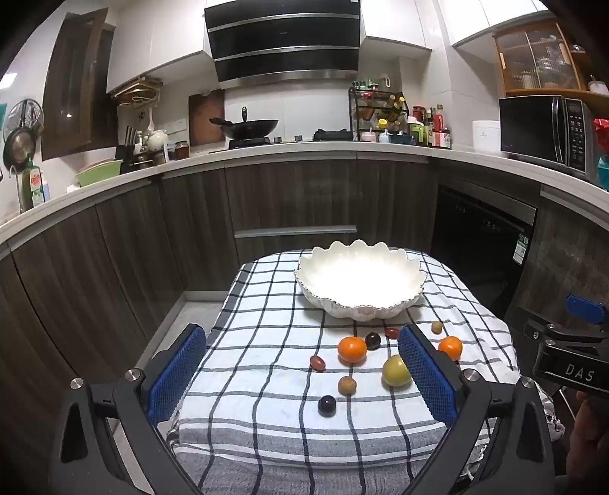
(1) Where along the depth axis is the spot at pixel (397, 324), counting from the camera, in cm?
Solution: I'd estimate 40.5 cm.
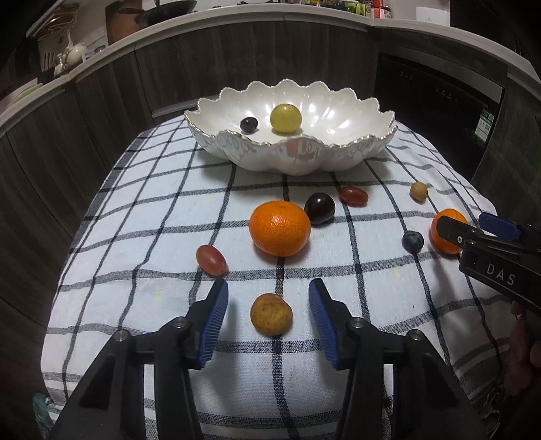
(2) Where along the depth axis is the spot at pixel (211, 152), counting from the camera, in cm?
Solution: I'd estimate 21.3 cm.
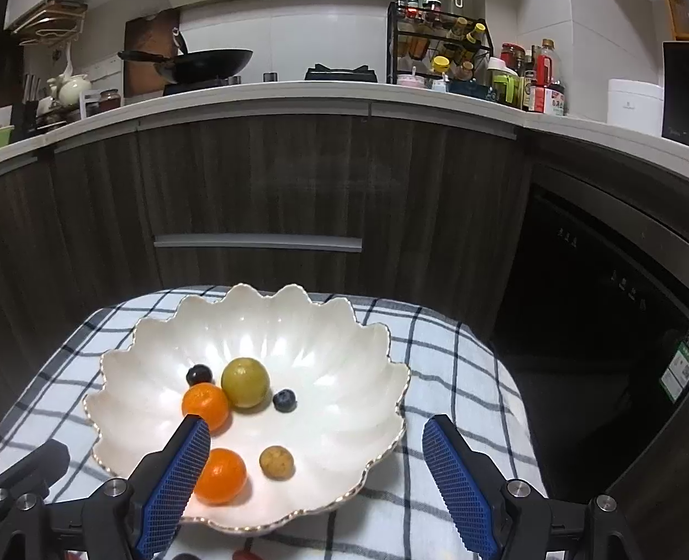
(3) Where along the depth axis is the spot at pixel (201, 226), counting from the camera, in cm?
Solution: I'd estimate 83.6 cm.
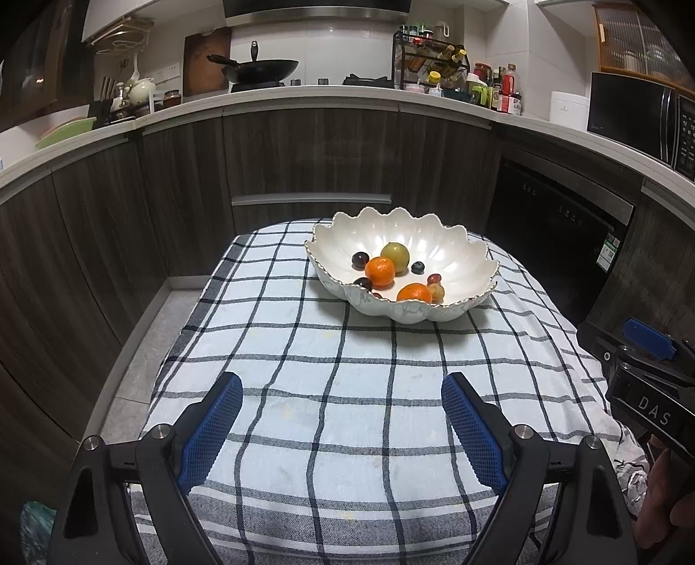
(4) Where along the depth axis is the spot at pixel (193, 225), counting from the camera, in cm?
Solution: I'd estimate 94.8 cm.
